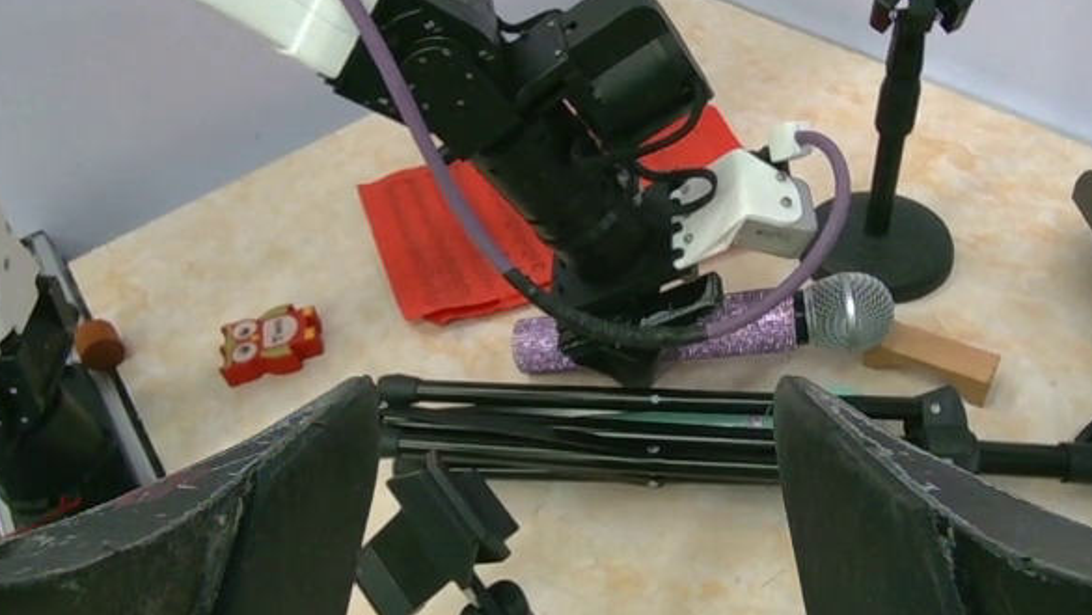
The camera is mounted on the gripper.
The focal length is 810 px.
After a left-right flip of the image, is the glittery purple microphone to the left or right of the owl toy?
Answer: left
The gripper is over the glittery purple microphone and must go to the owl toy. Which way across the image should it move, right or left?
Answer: left
